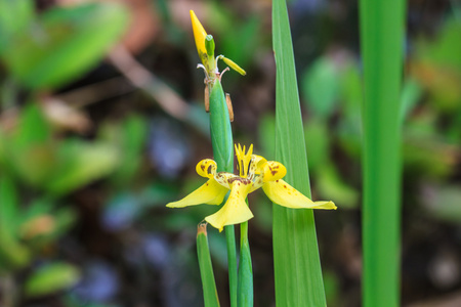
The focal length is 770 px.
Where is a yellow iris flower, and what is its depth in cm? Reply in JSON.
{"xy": [243, 187], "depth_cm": 28.2}
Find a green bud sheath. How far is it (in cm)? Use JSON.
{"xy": [220, 129], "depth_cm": 26.8}
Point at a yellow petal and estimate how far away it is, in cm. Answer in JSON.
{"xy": [291, 196], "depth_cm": 27.7}
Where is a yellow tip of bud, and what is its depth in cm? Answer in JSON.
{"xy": [199, 35], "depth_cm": 28.1}
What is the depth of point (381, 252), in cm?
23.7
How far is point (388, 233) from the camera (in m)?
0.236
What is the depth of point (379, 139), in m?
0.232
